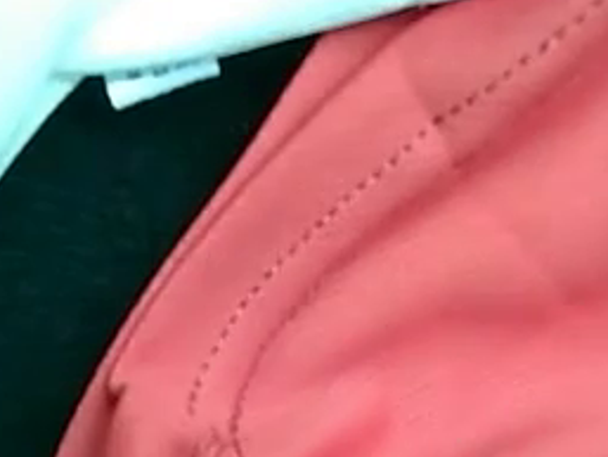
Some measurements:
Compute the norm of the vector from point (540, 43) to point (57, 311).
A) 4.5cm
B) 11.5cm
C) 7.2cm
C
how far is point (398, 84) from point (398, 124) in real life
0.5cm
I want to know how far point (398, 124) is from the camera.
A) 21.7cm
B) 13.5cm
B
Is it more than 20cm from the camera to point (57, 311)?
A) Yes
B) No
B
i need the depth for point (107, 136)
A) 3.9cm
B) 26.7cm
C) 7.4cm
D) 14.1cm
D
Give me the depth of point (561, 299).
A) 25.1cm
B) 14.7cm
C) 42.8cm
B
Give me the depth of point (398, 84).
A) 13.4cm
B) 8.2cm
A
What's the depth of point (540, 43) in this frame?
A) 34.1cm
B) 13.4cm
C) 21.4cm
D) 54.4cm
B
